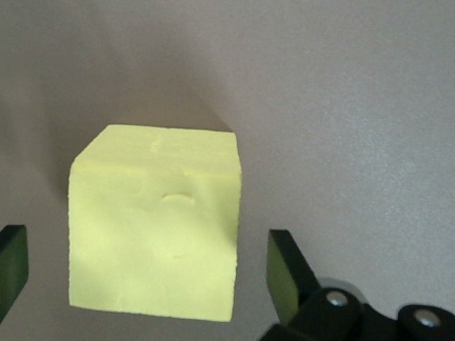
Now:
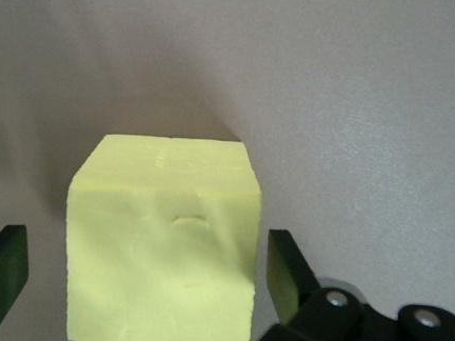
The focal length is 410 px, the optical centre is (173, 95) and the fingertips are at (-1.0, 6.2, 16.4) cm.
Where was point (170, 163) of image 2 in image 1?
[163, 148]
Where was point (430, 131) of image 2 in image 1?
[411, 123]
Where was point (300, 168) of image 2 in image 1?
[288, 158]
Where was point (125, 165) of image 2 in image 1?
[123, 150]
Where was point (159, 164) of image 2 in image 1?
[153, 149]
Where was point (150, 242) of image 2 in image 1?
[142, 216]
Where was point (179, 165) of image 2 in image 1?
[171, 150]
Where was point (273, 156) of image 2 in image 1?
[262, 146]
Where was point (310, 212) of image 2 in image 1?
[297, 198]
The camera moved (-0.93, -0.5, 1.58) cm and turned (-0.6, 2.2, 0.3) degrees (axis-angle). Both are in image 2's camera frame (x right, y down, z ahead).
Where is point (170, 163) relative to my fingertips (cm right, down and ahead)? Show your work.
In image 1: (163, 148)
Lens distortion: small
Without the rotation = (163, 148) rotated by (0.6, -2.2, -0.3) degrees = (148, 144)
Disparity in x = 148 - 170 = -22 px
Pixels from centre = 148 - 173 = -25 px
Depth = (focal length · move right - pixels from centre · move ahead) / disparity = (410 · (-0.93) - (-25) · 1.58) / (-22) = (-381.3 - (-39.5)) / (-22) = -341.8 / (-22) = 15.5 cm
Right of the camera = (x - centre x) · depth / focal length = (170 - 173) · 15.5 / 410 = -0.1 cm
Down from the camera = (y - centre y) · depth / focal length = (163 - 95) · 15.5 / 410 = 2.6 cm
Offset = (right, down, depth) - fingertips = (-0.1, 2.6, 15.5) - (-1.0, 6.2, 16.4) = (0.9, -3.6, -0.9) cm
Would closing now pinch that exact spot? no
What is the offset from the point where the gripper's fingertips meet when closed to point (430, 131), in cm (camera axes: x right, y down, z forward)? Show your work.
In image 1: (411, 123)
Lens distortion: small
Without the rotation = (411, 123) rotated by (0.6, -2.2, -0.3) degrees = (390, 117)
Disparity in x = 390 - 430 = -40 px
Pixels from centre = 390 - 173 = 217 px
Depth = (focal length · move right - pixels from centre · move ahead) / disparity = (410 · (-0.93) - 217 · 1.58) / (-40) = (-381.3 - 342.86) / (-40) = -724.16 / (-40) = 18.1 cm
Right of the camera ≈ 11.5 cm
Down from the camera ≈ 1.6 cm
Offset = (right, down, depth) - fingertips = (11.5, 1.6, 18.1) - (-1.0, 6.2, 16.4) = (12.5, -4.6, 1.7) cm
Would closing now pinch that exact spot? no
